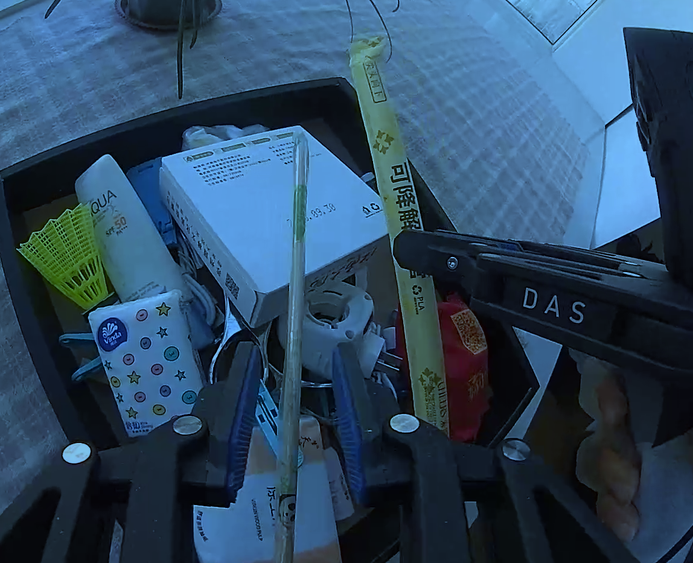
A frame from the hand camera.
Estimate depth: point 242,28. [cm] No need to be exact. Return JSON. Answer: {"result_cm": 36}
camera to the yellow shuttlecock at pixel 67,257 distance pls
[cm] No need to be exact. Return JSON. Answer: {"result_cm": 17}
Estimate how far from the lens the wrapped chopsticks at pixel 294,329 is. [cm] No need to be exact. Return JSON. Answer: {"result_cm": 12}
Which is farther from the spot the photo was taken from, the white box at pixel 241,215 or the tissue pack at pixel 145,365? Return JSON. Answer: {"result": "white box"}
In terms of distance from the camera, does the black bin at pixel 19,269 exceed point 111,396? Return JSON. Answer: {"result": false}
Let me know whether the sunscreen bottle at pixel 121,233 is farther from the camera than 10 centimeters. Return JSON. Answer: {"result": true}
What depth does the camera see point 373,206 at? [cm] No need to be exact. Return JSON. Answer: {"result_cm": 25}
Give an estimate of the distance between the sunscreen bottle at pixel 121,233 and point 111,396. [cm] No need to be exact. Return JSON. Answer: {"result_cm": 11}
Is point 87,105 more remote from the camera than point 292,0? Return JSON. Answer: {"result": false}
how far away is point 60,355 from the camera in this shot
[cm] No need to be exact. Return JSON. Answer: {"result_cm": 16}
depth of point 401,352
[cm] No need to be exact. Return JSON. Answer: {"result_cm": 25}
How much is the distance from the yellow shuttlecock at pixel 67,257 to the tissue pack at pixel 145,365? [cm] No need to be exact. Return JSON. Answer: {"result_cm": 8}
